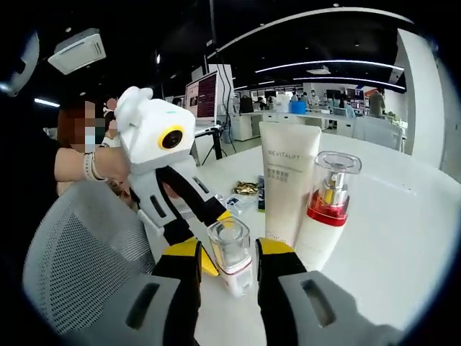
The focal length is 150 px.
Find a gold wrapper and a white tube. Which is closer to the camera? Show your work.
Gold wrapper: at (243, 187), depth ≈ 39.3 cm
White tube: at (290, 144), depth ≈ 11.8 cm
Comparison: 11.8 < 39.3
Answer: white tube
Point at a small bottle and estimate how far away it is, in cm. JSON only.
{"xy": [336, 169], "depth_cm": 8.7}
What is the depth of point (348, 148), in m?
0.578
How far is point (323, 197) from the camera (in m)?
0.101
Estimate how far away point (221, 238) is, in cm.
11.1
